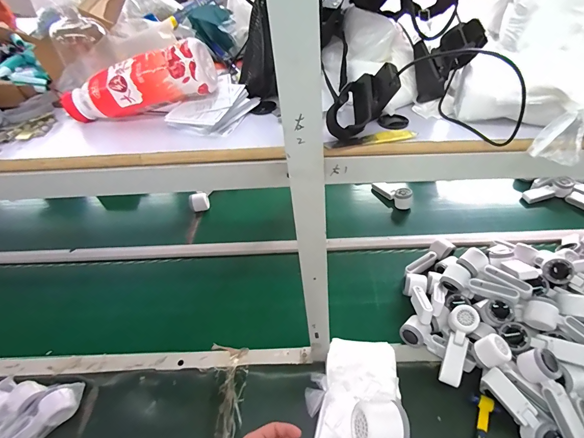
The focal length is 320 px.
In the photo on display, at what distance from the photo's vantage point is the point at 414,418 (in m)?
0.624

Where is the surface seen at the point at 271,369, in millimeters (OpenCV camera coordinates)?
(-44, 341, 726)

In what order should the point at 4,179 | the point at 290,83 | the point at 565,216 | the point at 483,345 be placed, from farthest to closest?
the point at 565,216 → the point at 483,345 → the point at 4,179 → the point at 290,83

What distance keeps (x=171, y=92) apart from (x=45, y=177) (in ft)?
0.620

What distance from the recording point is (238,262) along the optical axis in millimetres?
1017

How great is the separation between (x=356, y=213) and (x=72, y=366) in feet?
2.959

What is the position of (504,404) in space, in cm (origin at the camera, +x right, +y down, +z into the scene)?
(41.2, 35.9, 57.8)

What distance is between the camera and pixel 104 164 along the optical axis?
42.1cm

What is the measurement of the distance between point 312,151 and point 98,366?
77.8cm

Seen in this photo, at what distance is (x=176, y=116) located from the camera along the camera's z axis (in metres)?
0.440

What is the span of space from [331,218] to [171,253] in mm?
542

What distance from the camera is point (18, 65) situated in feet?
1.833

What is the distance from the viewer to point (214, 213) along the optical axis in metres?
1.169

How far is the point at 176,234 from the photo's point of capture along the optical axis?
4.852 ft

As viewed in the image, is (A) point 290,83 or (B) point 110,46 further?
(B) point 110,46

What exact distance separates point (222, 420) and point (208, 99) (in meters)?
0.620

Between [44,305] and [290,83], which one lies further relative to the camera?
[44,305]

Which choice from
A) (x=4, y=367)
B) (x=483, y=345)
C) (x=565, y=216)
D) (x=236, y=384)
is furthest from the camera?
(x=565, y=216)

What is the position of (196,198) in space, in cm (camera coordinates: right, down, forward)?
(-31.6, -6.5, 112.9)

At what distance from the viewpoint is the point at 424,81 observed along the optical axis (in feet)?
1.363

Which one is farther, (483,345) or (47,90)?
(483,345)

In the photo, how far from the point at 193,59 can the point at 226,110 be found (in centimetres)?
6.6

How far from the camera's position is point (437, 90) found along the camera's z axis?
421 mm
